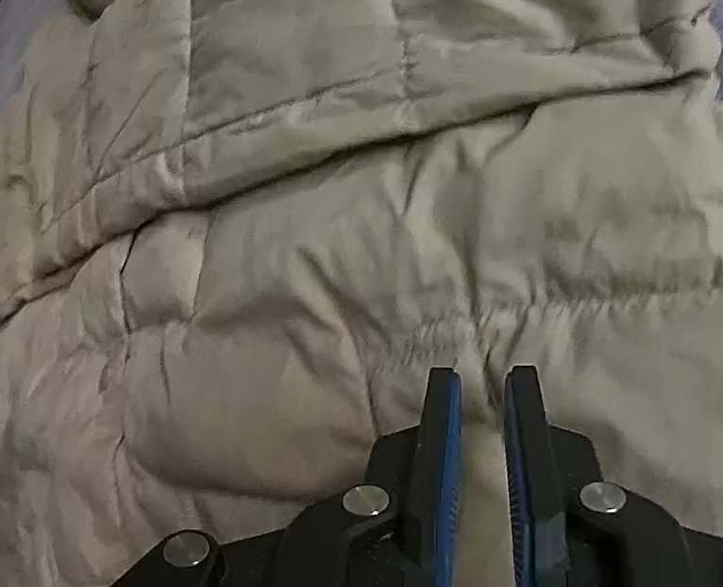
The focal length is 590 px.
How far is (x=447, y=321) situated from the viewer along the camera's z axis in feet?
0.502

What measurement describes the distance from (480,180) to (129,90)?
18.2 cm

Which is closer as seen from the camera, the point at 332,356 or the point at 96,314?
the point at 332,356

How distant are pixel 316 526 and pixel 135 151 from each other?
0.208 metres

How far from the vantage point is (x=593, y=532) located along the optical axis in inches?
2.71

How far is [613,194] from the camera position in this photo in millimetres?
130

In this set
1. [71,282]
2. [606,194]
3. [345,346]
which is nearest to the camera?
[606,194]

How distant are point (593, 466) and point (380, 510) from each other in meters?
0.034

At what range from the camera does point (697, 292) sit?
118mm

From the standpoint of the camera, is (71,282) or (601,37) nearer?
(601,37)

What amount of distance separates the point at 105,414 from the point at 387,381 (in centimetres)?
15.4

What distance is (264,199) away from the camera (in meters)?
0.197

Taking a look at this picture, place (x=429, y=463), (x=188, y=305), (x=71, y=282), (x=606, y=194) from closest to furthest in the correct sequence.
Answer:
(x=429, y=463), (x=606, y=194), (x=188, y=305), (x=71, y=282)

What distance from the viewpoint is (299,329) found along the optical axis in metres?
0.179

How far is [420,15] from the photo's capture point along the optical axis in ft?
0.517

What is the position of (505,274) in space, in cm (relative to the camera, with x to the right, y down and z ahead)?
(3.6, -0.5, 14.4)

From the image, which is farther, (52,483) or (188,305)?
(52,483)

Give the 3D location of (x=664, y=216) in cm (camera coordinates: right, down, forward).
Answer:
(7.1, -1.8, 12.4)

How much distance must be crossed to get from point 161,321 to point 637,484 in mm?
181

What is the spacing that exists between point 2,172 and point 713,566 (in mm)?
493

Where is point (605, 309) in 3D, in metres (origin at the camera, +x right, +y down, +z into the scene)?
(0.057, 0.004, 0.130)

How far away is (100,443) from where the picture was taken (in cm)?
24.1

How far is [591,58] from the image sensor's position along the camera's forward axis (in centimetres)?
13.6
